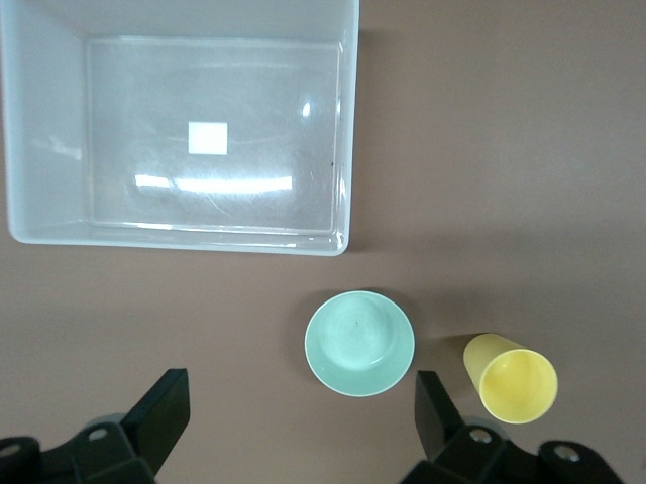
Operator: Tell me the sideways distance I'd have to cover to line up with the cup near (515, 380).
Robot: 223 mm to the right
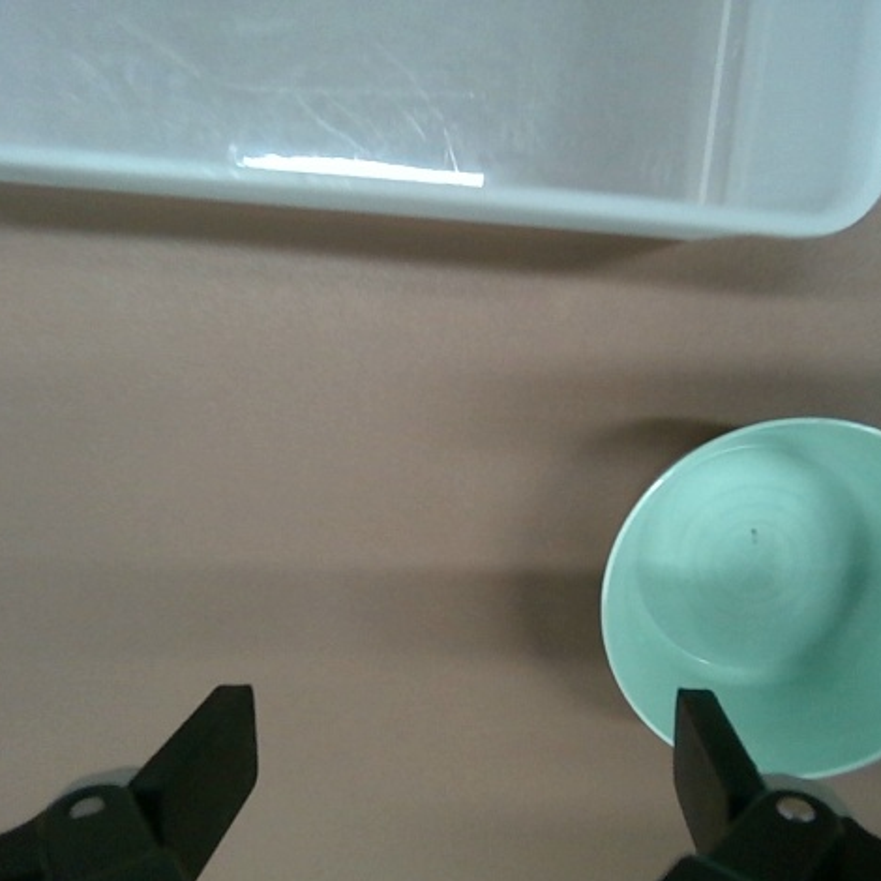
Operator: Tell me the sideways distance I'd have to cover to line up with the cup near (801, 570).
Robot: 118 mm to the right
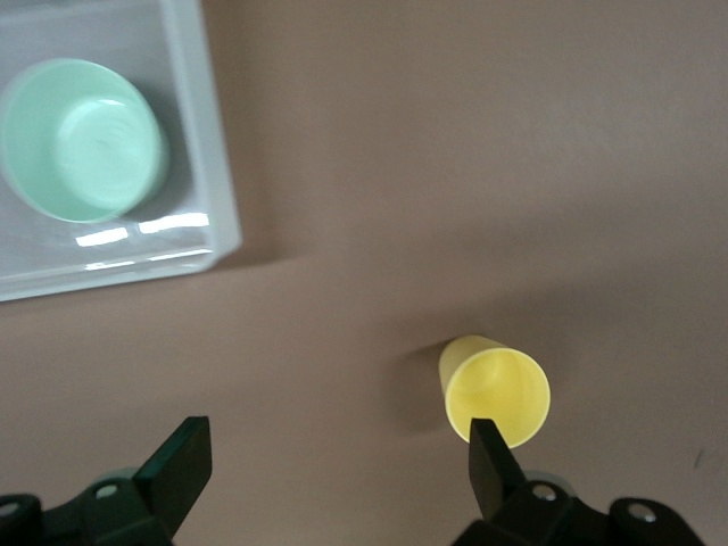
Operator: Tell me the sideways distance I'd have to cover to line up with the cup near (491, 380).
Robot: 120 mm to the right
